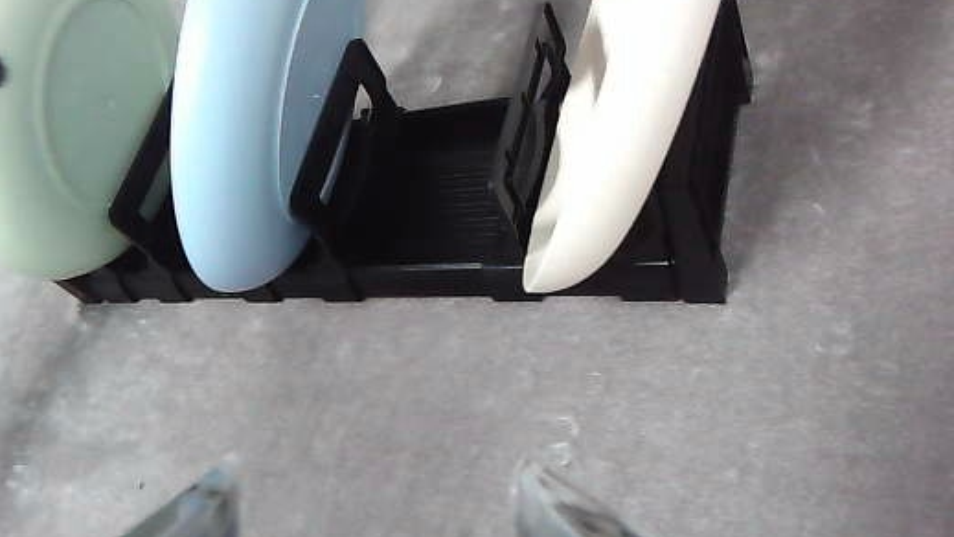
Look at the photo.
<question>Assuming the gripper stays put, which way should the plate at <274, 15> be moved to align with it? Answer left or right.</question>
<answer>right</answer>
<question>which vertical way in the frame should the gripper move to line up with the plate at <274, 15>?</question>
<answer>up</answer>
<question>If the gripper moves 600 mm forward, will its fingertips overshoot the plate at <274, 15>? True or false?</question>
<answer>true</answer>
